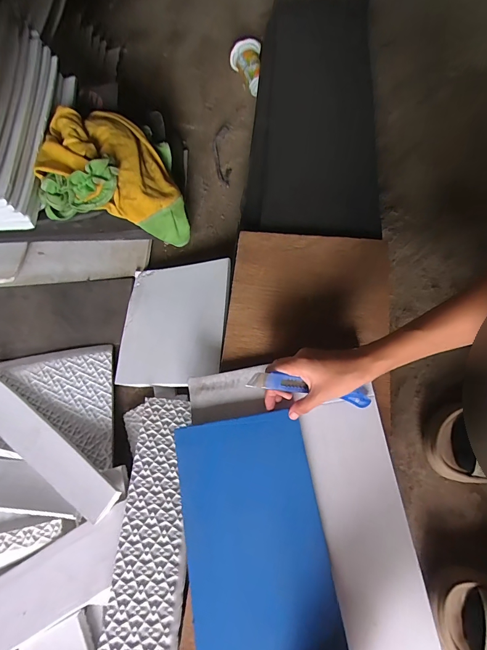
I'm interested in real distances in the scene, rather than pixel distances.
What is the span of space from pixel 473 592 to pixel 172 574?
14.01 inches

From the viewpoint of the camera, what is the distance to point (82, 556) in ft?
1.373

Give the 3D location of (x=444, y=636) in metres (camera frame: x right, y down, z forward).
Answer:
(0.238, 0.369, 0.406)

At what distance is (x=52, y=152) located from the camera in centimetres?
49.4

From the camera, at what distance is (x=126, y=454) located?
488 mm

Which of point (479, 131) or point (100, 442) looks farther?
point (479, 131)

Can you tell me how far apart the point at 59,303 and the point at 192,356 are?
0.267 metres

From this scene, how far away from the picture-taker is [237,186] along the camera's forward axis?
26.56 inches

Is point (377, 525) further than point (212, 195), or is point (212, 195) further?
point (212, 195)

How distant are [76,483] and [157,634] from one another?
19.3 centimetres

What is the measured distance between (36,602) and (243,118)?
88.6 centimetres

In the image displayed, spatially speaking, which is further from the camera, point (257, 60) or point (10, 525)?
point (257, 60)

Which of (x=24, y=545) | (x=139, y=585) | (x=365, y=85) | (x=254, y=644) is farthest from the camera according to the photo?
(x=365, y=85)

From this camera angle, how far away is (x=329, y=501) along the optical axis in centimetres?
40.5

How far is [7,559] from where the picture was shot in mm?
430

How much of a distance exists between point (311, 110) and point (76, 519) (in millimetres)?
838

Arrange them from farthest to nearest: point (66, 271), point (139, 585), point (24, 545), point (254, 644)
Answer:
point (66, 271) → point (24, 545) → point (139, 585) → point (254, 644)

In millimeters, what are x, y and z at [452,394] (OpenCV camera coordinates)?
(321, 106, 525)

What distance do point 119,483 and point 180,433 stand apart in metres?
0.120

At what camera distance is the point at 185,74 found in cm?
75.5

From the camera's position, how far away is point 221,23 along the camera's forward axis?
87.8 cm

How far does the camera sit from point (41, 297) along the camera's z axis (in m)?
0.593

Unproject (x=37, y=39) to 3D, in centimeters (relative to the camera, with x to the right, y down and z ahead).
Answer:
(-31.7, -43.9, 52.7)
